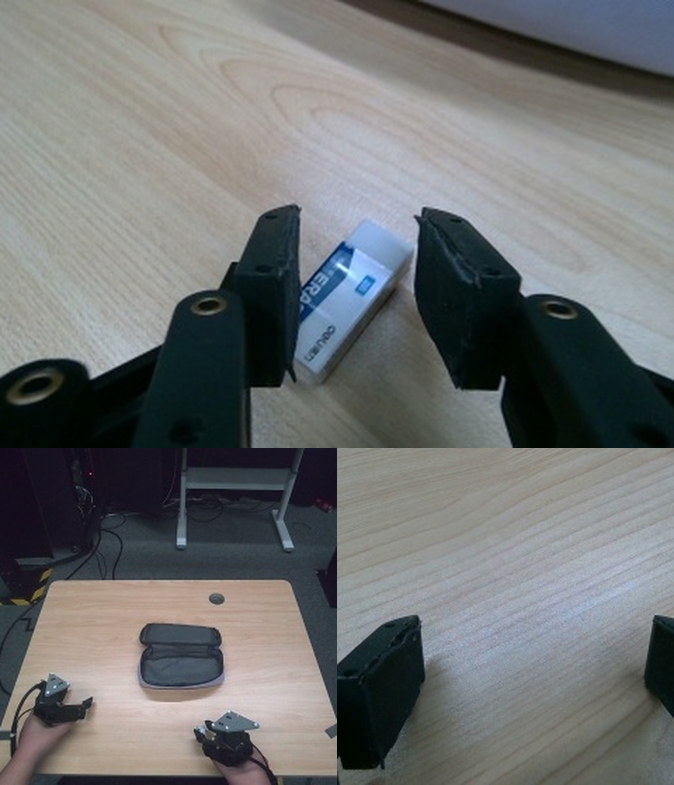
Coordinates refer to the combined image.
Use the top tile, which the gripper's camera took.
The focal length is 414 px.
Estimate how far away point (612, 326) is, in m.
0.11
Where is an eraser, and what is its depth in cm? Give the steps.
Location: (348, 295)
Edge pixels: (309, 277), (368, 321)
Span in the image = sqrt((368 - 309)^2 + (321 - 277)^2) = 74 px
True span ≈ 1.9 cm
Distance = focal length * true span / span in the image = 414 * 1.9 / 74 = 10.6 cm
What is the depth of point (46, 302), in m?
0.12
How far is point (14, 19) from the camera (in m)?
0.21
